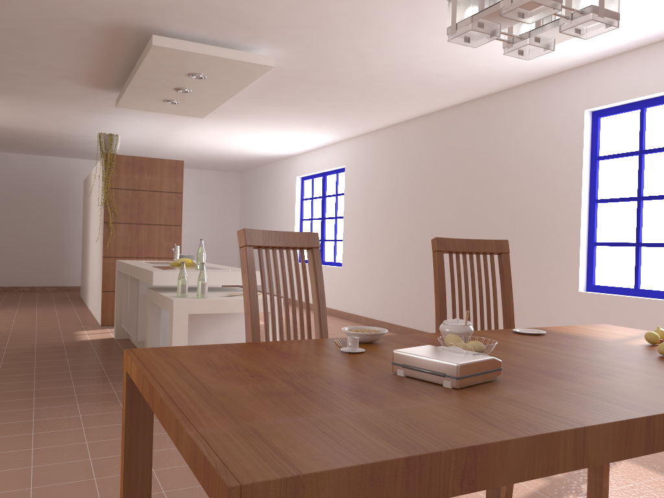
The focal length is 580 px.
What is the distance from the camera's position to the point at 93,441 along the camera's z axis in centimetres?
288

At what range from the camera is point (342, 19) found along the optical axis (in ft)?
12.4

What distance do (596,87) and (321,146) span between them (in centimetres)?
474

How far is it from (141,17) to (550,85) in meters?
3.28

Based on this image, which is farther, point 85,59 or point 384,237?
point 384,237

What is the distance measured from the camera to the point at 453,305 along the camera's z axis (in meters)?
2.24

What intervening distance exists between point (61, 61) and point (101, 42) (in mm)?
726

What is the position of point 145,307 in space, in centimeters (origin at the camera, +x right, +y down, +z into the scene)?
(-160, 50, 493)

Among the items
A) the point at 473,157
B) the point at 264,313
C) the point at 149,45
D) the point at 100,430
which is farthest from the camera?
the point at 473,157

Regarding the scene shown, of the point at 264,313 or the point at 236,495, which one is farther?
the point at 264,313

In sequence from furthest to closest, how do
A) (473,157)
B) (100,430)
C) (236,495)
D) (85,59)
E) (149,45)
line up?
(473,157) > (85,59) > (149,45) > (100,430) > (236,495)

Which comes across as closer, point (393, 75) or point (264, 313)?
point (264, 313)

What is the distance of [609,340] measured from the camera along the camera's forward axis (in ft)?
6.03

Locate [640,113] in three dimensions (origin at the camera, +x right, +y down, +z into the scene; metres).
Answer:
(2.26, -0.99, 4.20)

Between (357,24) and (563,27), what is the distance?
2597mm

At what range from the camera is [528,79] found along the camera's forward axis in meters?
4.96

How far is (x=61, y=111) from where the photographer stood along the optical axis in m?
6.77

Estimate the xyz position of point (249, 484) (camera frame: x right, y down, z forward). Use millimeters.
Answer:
(-96, 272, 665)

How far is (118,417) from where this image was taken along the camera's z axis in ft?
10.8

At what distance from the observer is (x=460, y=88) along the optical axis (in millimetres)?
5301

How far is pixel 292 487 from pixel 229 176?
465 inches

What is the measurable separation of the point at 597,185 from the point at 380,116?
8.91 feet

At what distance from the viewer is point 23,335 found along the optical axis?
19.3ft
